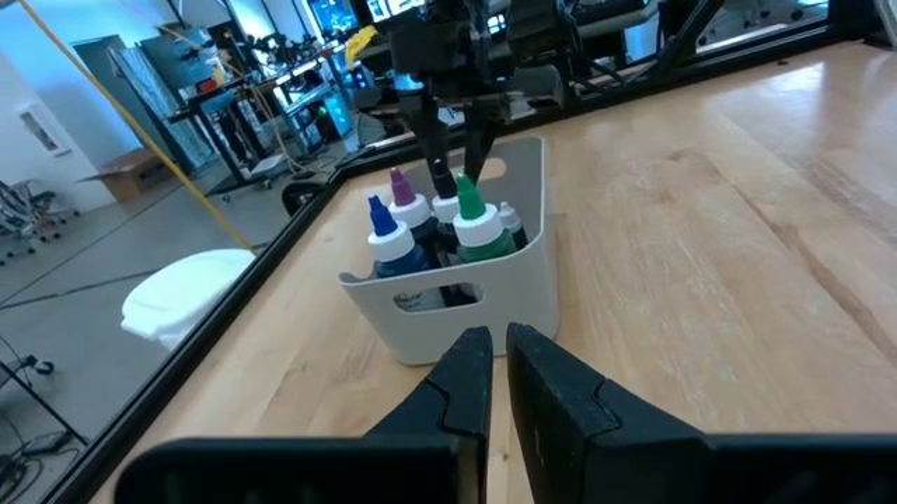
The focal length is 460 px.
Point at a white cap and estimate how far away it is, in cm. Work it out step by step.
Location: (478, 231)
Edge pixels: (458, 234), (500, 220)
Size in pixels = sqrt((500 - 458)^2 + (234 - 220)^2) = 44 px
Physical size ≈ 2.6 cm
Distance = focal length * physical size / size in pixels = 460 * 2.6 / 44 = 27.2 cm
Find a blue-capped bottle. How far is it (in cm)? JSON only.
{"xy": [400, 256], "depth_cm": 28.2}
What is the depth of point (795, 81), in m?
0.517
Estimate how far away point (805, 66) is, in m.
0.546
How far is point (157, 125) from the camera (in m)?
4.283
